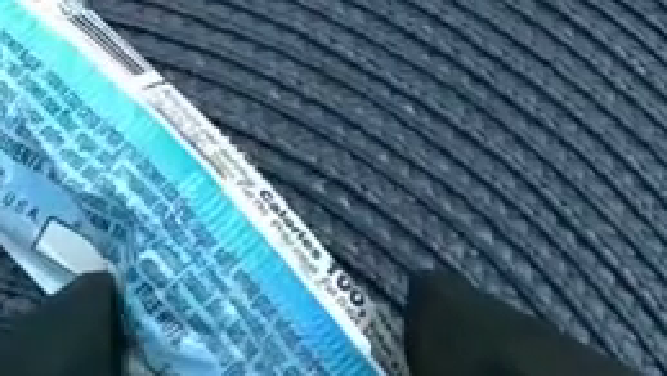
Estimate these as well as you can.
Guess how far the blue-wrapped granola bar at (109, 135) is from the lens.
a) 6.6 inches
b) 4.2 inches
b
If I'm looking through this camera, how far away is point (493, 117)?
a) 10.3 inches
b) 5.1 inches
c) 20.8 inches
b
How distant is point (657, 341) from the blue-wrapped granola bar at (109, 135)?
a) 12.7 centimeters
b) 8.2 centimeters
b
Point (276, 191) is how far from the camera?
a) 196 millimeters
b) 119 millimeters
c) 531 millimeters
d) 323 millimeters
b
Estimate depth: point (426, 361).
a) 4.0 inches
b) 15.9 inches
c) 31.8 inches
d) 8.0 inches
a
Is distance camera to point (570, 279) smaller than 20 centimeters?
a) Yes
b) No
a
